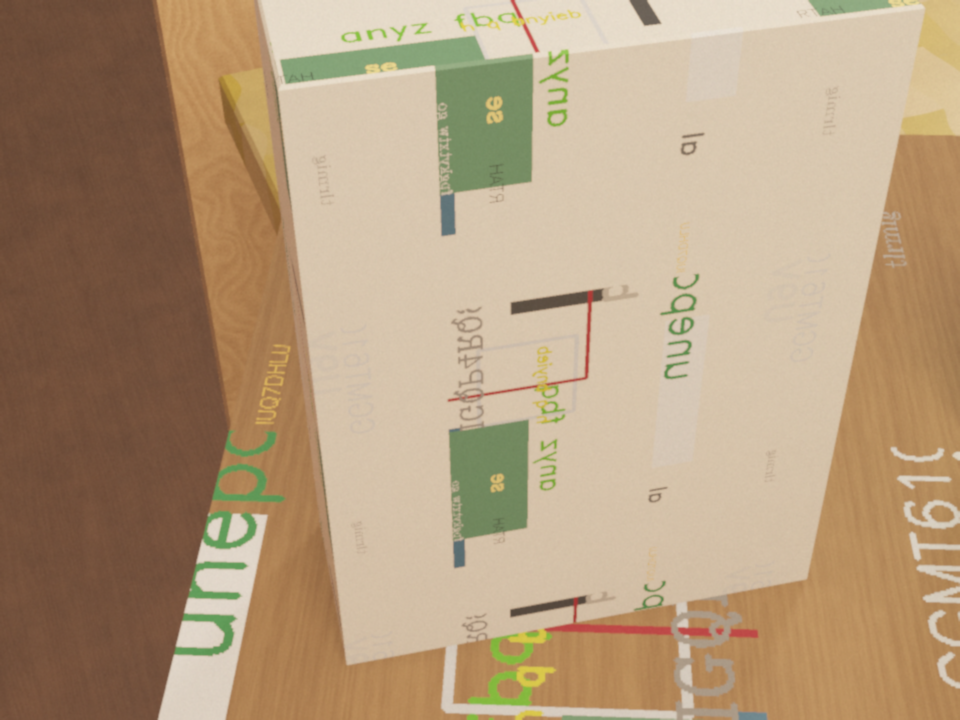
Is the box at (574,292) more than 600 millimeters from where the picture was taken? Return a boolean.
False
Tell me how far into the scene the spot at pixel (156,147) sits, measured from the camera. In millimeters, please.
2256 millimeters
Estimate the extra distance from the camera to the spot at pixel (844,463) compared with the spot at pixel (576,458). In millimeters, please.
102 millimeters
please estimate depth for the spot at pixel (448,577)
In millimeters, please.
445 millimeters
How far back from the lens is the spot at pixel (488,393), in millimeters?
398 millimeters
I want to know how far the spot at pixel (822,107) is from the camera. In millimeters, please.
359 millimeters
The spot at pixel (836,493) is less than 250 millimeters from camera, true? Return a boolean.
False
